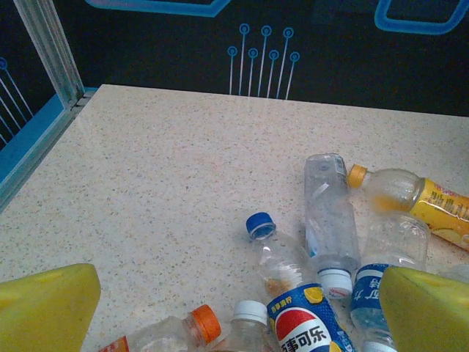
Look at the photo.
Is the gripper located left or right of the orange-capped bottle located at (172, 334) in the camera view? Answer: right
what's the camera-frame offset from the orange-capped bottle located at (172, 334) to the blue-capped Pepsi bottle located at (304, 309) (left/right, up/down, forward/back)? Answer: 10.9 cm to the right / 1.8 cm up / 0.5 cm forward
